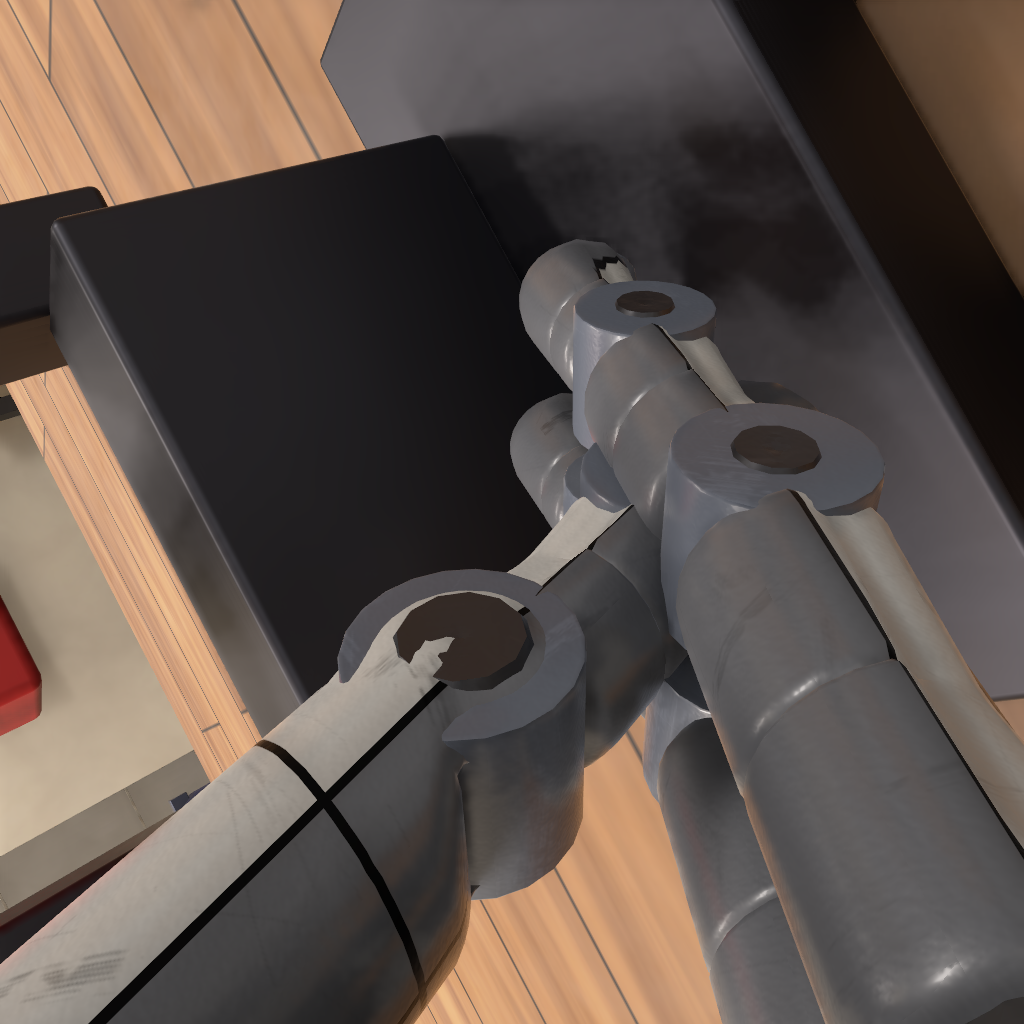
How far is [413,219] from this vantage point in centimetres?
18.3

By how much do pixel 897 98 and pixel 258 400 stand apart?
11.3 centimetres

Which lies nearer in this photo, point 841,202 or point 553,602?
point 553,602

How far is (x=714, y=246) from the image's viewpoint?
150mm

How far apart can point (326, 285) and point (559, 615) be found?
0.113 m

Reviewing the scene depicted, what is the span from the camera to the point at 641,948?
0.339 m

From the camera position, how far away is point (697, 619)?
7.1 centimetres

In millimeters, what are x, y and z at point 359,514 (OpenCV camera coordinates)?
(-26, 0, 161)

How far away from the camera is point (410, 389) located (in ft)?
0.565

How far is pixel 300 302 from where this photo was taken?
16.7 centimetres

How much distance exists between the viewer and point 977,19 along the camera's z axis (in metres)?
0.135

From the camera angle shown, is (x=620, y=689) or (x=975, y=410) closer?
(x=620, y=689)

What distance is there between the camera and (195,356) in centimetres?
15.6

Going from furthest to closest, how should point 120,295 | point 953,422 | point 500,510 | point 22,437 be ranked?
point 22,437
point 500,510
point 120,295
point 953,422

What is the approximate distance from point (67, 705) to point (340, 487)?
3462 mm

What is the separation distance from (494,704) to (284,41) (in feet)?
0.904

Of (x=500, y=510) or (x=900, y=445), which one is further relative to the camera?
(x=500, y=510)

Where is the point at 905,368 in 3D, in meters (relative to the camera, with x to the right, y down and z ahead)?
(0.056, -0.020, 0.132)

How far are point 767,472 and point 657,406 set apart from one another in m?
0.017

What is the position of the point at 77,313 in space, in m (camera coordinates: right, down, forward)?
(-0.075, -0.034, 0.161)

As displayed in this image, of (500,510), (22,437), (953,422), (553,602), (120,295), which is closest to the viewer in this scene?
(553,602)

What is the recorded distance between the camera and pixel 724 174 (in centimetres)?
14.3

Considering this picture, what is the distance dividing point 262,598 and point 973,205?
128mm
